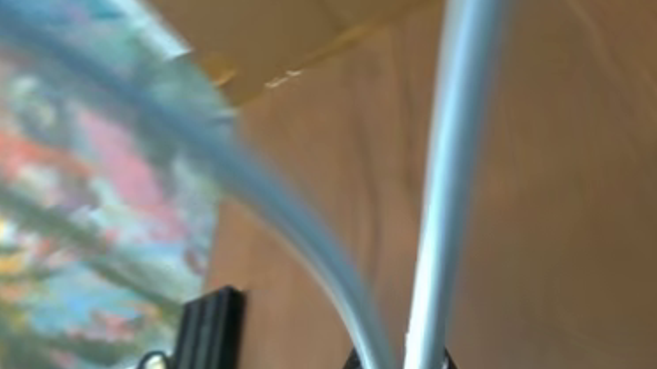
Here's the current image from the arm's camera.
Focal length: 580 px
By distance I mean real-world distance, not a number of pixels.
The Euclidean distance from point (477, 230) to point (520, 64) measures 0.190 meters.
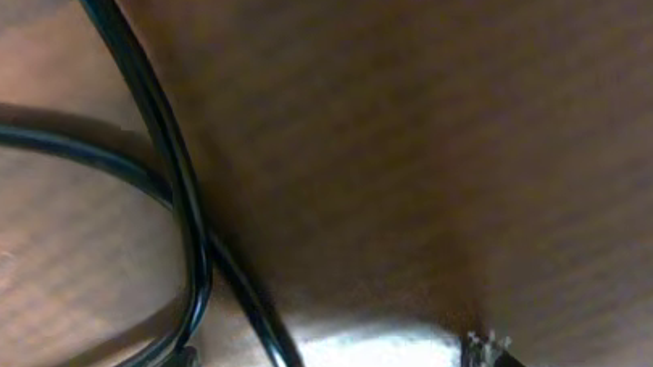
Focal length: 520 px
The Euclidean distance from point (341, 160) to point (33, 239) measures 0.061 meters.
